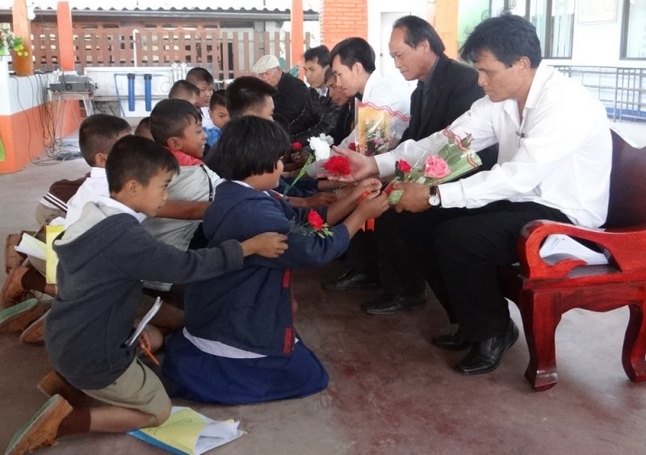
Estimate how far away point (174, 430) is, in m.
2.281
